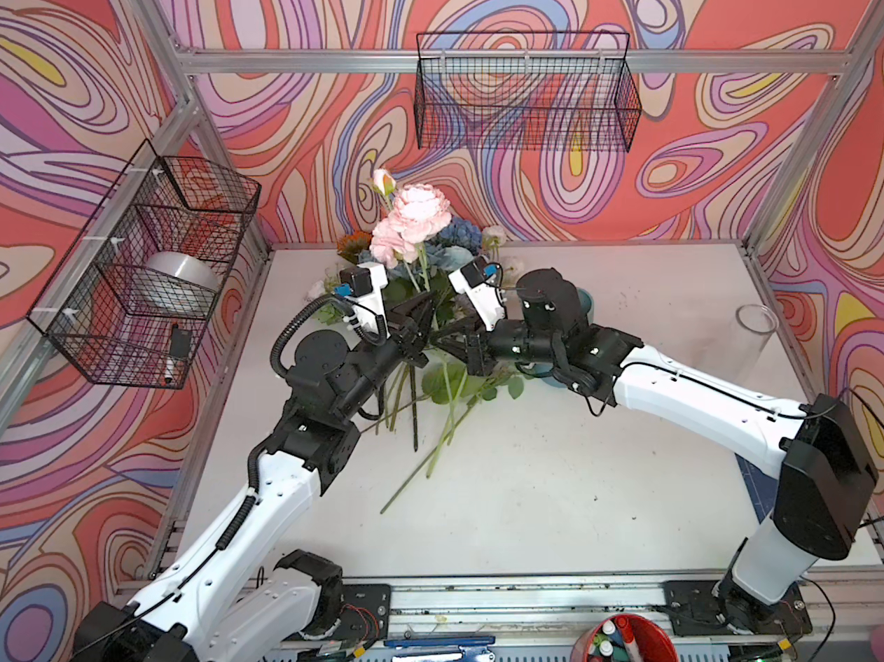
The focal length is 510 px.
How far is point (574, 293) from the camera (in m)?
0.599
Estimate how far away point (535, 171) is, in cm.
114.9
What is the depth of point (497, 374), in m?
0.941
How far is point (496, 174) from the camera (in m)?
1.147
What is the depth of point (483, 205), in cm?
120.9
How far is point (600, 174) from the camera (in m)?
1.153
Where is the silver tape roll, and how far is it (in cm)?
(188, 285), 71.1 cm
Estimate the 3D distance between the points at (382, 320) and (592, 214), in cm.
78.7
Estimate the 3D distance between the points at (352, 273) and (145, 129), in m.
0.548
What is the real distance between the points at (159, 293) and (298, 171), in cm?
47.9
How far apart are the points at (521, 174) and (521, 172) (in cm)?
0.5
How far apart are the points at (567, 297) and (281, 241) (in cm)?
91.7
